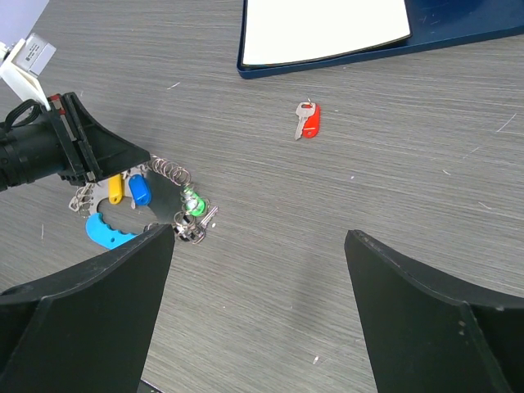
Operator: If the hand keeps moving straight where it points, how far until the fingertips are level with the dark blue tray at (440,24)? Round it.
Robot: 33 centimeters
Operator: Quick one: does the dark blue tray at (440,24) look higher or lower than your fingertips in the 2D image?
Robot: higher
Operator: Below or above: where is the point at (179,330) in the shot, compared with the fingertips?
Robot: below
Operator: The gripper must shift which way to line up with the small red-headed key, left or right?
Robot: right
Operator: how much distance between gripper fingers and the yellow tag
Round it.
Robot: 35 centimeters
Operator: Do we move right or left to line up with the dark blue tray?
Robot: right
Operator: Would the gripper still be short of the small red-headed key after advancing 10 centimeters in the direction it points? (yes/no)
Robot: yes
